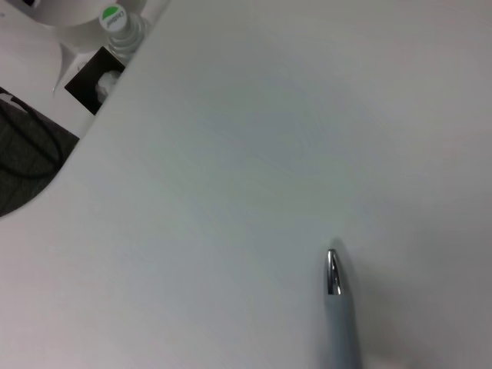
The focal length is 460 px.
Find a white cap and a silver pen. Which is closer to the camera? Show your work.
White cap: pixel (113, 18), depth ≈ 51.9 cm
Silver pen: pixel (340, 314), depth ≈ 18.0 cm
Comparison: 18.0 < 51.9
Answer: silver pen
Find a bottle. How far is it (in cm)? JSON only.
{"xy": [127, 28], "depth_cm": 53.5}
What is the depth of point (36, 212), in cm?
18.5
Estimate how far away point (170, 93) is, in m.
0.184
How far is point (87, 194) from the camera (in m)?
0.184
